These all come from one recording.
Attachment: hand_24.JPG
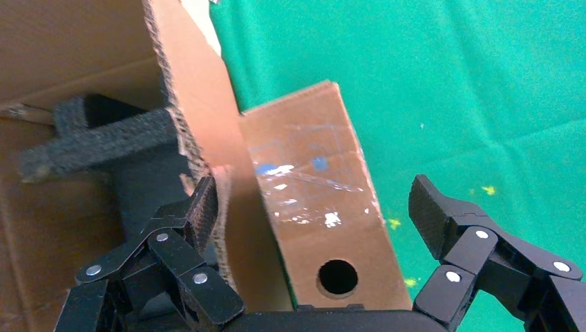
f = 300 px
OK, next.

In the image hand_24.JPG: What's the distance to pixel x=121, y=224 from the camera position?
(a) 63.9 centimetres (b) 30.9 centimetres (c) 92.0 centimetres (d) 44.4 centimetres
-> (d) 44.4 centimetres
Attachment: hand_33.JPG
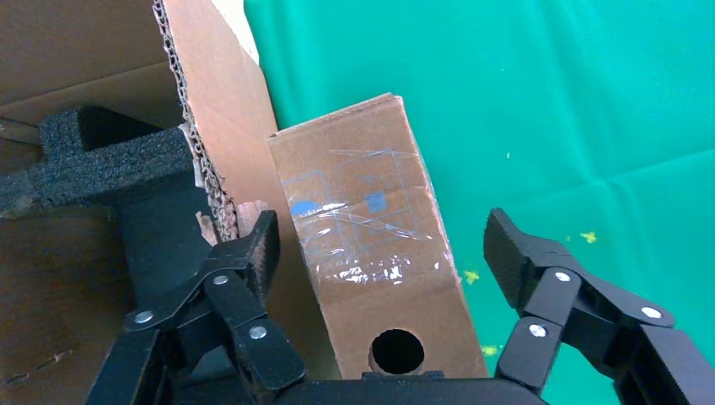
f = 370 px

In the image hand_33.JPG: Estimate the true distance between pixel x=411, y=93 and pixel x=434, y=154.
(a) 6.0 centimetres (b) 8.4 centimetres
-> (a) 6.0 centimetres
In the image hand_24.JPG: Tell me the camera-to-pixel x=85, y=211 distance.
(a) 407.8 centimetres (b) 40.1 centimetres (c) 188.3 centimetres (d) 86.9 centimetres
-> (b) 40.1 centimetres
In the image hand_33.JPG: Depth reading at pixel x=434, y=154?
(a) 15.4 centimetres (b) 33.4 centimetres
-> (b) 33.4 centimetres
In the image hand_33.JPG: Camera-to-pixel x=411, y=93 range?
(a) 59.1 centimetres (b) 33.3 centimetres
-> (b) 33.3 centimetres
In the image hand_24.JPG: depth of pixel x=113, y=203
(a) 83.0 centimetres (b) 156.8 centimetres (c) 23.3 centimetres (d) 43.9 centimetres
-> (d) 43.9 centimetres
